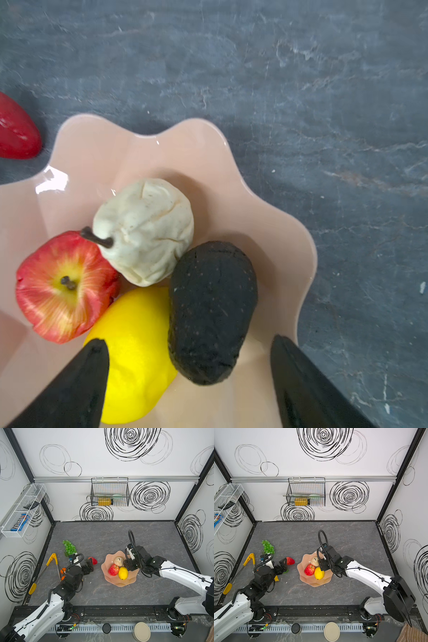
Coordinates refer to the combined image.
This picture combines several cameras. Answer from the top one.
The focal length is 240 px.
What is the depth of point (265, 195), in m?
0.218
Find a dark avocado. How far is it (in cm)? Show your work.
Location: (211, 314)
Endpoints: (170, 312), (253, 313)
Size in the image = sqrt((253 - 170)^2 + (313 - 312)^2) = 83 px
True size ≈ 4.5 cm
Distance from the camera = focal length * true size / size in the image = 240 * 4.5 / 83 = 13.0 cm
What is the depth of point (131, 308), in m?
0.156
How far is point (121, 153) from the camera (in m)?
0.193
